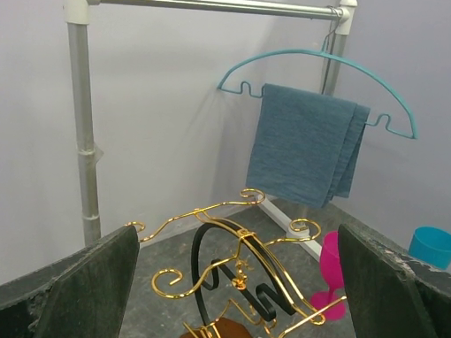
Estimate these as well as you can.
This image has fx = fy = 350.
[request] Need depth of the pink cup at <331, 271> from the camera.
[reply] 632 millimetres
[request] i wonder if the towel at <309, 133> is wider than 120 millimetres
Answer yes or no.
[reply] yes
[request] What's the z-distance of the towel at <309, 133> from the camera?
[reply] 695 millimetres
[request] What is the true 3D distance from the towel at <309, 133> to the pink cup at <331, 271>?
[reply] 271 millimetres
